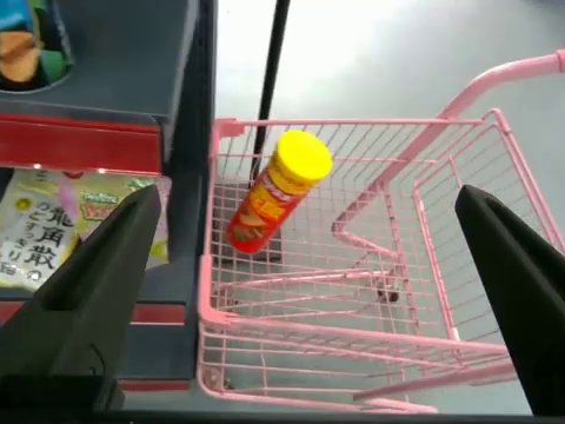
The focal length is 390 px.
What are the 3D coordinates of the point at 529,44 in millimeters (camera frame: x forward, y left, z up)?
(2392, -1497, 1021)

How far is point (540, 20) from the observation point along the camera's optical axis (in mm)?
2565

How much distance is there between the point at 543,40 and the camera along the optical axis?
2.434 metres

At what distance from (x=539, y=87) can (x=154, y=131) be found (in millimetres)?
2435

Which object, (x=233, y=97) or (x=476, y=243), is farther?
(x=233, y=97)

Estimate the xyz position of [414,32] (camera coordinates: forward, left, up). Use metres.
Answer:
(2.244, -0.757, 1.029)

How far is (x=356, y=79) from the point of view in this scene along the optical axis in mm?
1940

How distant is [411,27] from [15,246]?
2.325m

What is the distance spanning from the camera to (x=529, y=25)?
2514 mm

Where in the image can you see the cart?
[525, 73]

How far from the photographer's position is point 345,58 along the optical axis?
78.69 inches

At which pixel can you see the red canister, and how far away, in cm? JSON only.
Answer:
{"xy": [276, 194], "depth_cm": 45.5}

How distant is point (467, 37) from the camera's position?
2.317 metres

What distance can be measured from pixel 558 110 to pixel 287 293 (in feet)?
6.067

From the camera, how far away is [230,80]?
5.377ft

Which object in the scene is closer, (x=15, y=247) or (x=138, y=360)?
(x=15, y=247)

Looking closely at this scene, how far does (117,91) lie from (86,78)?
0.025m

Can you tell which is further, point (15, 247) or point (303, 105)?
point (303, 105)

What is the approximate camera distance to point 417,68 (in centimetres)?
207.8
